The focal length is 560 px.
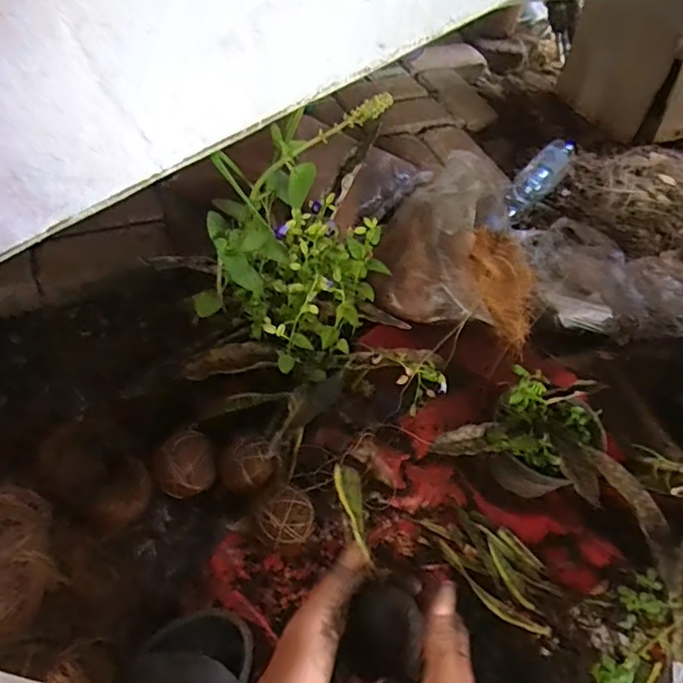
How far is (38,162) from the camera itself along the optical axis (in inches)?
19.46

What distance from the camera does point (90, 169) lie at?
20.34 inches

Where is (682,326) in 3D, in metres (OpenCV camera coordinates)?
(0.544, -0.024, 0.890)

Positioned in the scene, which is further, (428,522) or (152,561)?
(428,522)

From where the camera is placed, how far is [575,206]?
1093mm

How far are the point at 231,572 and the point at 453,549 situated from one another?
0.264 m

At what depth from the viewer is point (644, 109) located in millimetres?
1194

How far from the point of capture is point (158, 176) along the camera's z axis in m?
0.536

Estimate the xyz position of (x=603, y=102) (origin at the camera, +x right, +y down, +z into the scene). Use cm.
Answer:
(58.3, -53.3, 124.3)

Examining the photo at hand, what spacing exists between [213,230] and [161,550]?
36.4 centimetres

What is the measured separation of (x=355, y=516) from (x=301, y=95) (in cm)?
40.5

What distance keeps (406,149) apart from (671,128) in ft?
2.087

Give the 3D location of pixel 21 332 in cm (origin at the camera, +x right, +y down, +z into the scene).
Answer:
(-45.5, -1.3, 79.5)

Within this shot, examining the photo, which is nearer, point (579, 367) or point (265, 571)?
point (265, 571)

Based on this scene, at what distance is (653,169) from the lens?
1196 mm

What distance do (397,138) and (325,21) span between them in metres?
0.567

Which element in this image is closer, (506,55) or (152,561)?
(152,561)

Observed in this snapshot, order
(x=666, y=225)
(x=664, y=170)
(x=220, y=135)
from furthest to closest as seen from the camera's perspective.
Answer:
1. (x=664, y=170)
2. (x=666, y=225)
3. (x=220, y=135)

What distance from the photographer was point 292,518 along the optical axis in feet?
2.036

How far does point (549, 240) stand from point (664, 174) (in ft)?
1.362

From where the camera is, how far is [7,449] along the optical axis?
739mm

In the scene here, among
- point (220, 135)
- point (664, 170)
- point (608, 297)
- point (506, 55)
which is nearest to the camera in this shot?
point (220, 135)

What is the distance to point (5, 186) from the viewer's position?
483 millimetres
